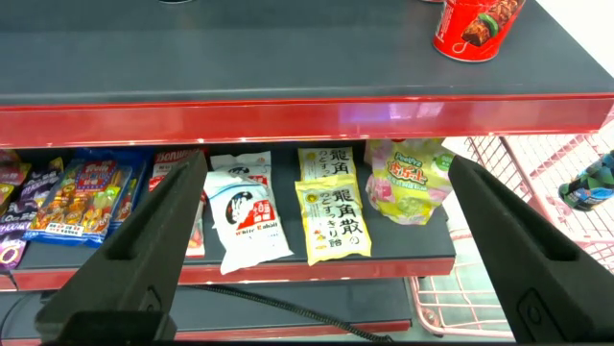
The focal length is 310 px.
**how far away is pixel x=199, y=116 from the camera in this shot
[A] 27.4 centimeters
[B] 18.8 centimeters**
[A] 27.4 centimeters

**So which is further, pixel x=245, y=253 or pixel x=467, y=65?
[A] pixel x=245, y=253
[B] pixel x=467, y=65**
[A] pixel x=245, y=253

**Depth estimate for pixel x=26, y=196, please.
[A] 67.1 centimeters
[B] 32.2 centimeters**
[A] 67.1 centimeters

**depth of pixel x=153, y=23
[A] 35.7 centimeters
[B] 18.4 centimeters**
[A] 35.7 centimeters

**Find the real distance, not the image one, between pixel x=199, y=116 and pixel x=245, y=253.
[A] 19.1 centimeters
[B] 34.2 centimeters**
[B] 34.2 centimeters

